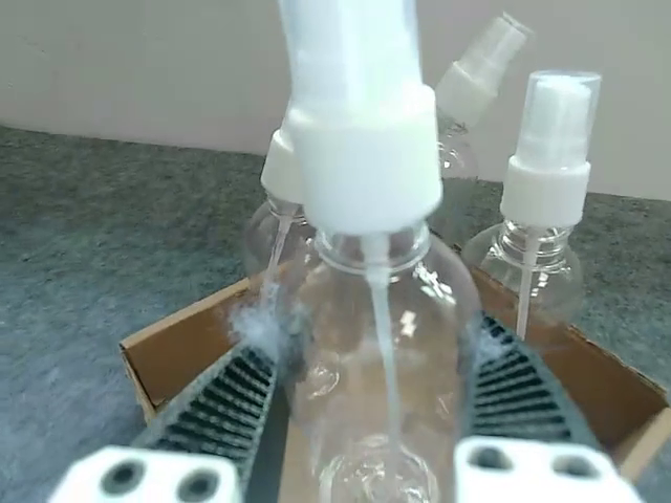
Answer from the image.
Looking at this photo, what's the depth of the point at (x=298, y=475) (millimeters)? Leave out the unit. 188
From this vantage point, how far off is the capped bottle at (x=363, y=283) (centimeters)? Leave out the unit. 8.6
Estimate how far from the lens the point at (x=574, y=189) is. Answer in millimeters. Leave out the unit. 136
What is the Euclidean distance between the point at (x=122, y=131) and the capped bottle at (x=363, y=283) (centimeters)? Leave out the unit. 37.8
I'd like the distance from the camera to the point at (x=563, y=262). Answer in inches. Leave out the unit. 6.0
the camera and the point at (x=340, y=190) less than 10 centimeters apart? Yes
